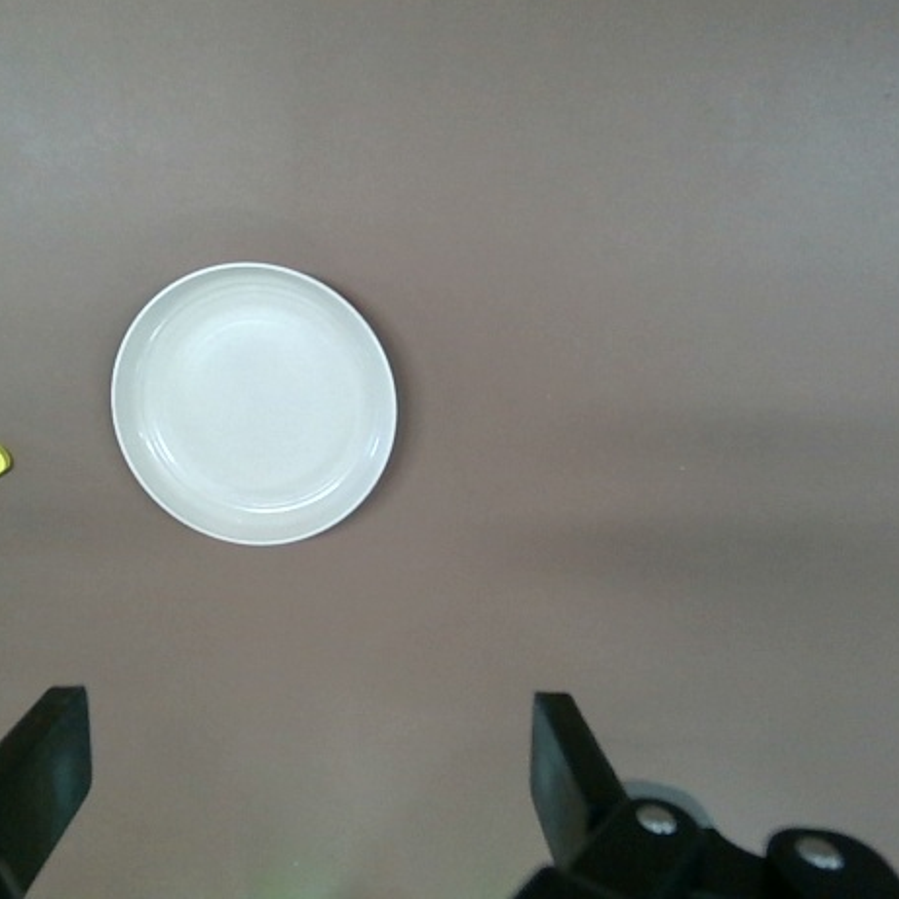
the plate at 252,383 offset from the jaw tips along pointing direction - 0.383 m
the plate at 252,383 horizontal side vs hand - left
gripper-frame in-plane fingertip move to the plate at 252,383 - left: 0.067 m, up: 0.052 m
